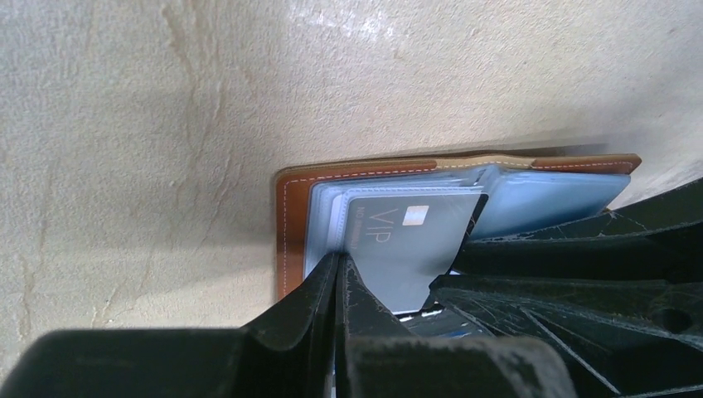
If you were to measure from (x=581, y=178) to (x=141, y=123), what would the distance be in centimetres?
16.1

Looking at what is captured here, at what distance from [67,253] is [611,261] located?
7.65 inches

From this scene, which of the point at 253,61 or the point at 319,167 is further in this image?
the point at 319,167

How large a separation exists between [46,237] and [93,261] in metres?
0.02

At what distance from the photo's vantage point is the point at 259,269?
154 mm

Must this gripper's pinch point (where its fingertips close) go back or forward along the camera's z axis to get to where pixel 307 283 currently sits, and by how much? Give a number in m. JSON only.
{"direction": "back", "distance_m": 0.042}

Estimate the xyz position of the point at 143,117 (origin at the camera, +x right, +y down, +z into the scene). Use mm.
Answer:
(-52, -21, 87)

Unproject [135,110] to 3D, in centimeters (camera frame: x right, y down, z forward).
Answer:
(-5.3, -2.2, 8.5)

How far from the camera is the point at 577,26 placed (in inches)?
4.35

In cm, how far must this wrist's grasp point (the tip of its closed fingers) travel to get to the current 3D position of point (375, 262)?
1.6

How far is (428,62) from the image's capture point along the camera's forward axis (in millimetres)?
102

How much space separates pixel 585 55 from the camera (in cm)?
12.1

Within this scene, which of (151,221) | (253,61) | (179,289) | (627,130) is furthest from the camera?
(627,130)

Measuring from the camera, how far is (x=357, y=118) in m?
0.11

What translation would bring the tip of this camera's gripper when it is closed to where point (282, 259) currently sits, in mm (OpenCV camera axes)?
(-23, 0, -1)

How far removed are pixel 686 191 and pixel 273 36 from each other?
0.16m

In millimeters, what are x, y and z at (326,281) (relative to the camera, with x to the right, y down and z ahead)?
(-9, 24, 108)

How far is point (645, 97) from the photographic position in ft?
0.50

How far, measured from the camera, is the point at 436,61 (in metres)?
0.10

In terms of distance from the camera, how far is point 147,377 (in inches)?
1.18

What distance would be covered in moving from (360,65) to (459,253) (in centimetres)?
10.0

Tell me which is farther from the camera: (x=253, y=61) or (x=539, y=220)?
(x=539, y=220)

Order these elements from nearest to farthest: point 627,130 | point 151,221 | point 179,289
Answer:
point 151,221
point 179,289
point 627,130

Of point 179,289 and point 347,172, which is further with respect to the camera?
point 179,289

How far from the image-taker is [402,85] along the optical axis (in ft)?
0.35

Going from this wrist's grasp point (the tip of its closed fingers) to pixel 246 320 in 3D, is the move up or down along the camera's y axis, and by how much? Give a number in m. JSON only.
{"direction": "down", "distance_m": 0.038}
